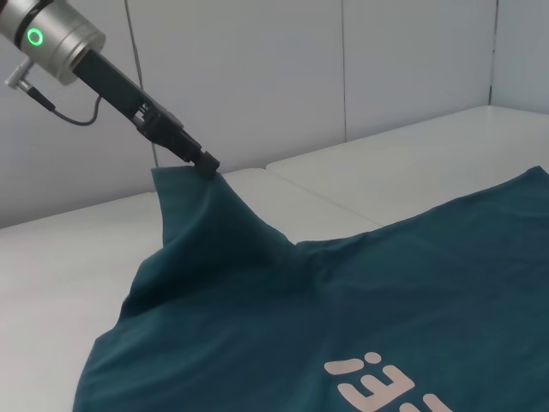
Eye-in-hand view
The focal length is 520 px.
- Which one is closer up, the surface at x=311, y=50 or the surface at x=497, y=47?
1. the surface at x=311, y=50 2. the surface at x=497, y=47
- 1
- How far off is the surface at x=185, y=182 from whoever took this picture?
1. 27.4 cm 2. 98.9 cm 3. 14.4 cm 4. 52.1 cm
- 4
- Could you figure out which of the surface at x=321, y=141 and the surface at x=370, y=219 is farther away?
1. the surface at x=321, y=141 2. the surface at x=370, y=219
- 1
